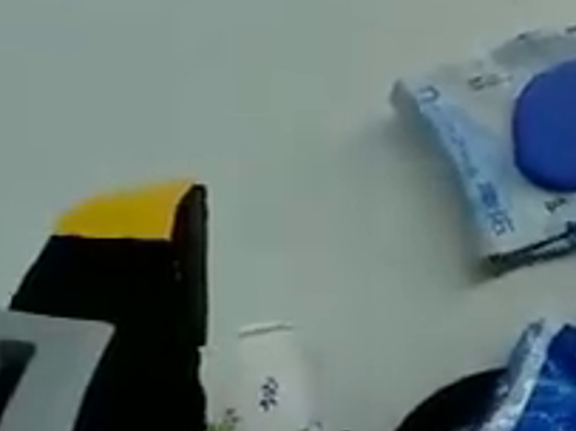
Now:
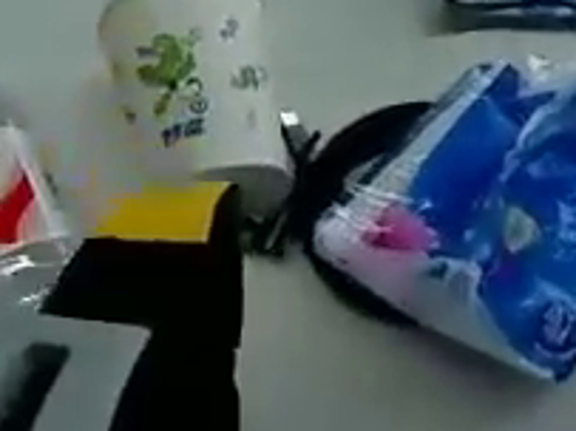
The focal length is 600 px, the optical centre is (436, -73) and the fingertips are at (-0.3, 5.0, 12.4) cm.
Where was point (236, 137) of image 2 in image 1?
out of view
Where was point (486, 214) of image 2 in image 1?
out of view
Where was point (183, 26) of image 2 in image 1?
[220, 411]
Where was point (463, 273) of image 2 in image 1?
out of view
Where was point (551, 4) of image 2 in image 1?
out of view
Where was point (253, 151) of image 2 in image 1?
out of view
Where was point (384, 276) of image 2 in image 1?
out of view
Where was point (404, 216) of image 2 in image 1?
out of view
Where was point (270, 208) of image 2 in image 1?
out of view
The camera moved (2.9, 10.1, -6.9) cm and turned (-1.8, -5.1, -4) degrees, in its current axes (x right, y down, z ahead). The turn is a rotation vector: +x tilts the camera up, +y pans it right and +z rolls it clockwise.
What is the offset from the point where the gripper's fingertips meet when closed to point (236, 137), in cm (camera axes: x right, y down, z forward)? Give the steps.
In image 1: out of view, so can't triangulate
Estimated depth: about 19.0 cm
Right of the camera: about -6.9 cm
Down from the camera: about 7.3 cm
From the fingertips = (right, down, depth) - fingertips = (-6.9, 7.3, 19.0) - (-0.3, 5.0, 12.4) = (-6.6, 2.3, 6.6) cm
Would the fingertips close on that exact spot? no
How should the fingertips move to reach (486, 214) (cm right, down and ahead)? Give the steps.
In image 1: out of view, so can't triangulate
Estimated depth: about 18.7 cm
Right of the camera: about 1.7 cm
Down from the camera: about 9.8 cm
From the fingertips = (right, down, depth) - fingertips = (1.7, 9.8, 18.7) - (-0.3, 5.0, 12.4) = (2.0, 4.8, 6.3) cm
Would the fingertips close on that exact spot? no
